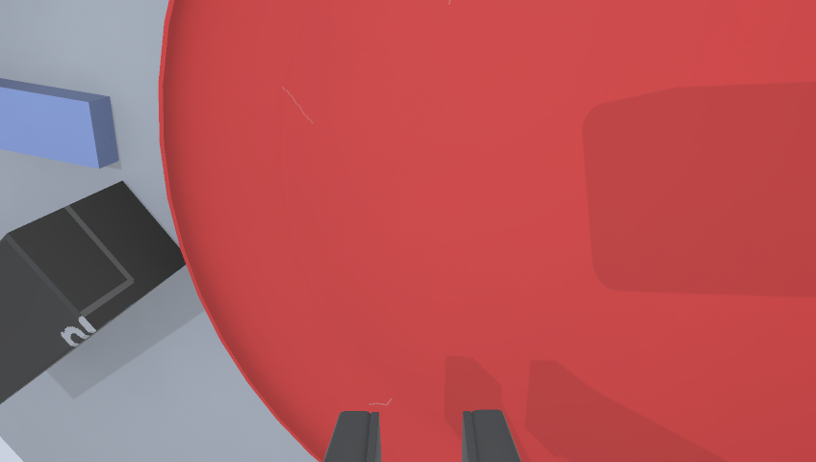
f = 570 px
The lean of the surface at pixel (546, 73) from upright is 90°.
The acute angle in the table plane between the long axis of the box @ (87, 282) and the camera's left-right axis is 38°.
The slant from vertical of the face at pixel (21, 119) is 90°.
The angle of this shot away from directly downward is 29°.
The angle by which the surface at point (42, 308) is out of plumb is 90°.
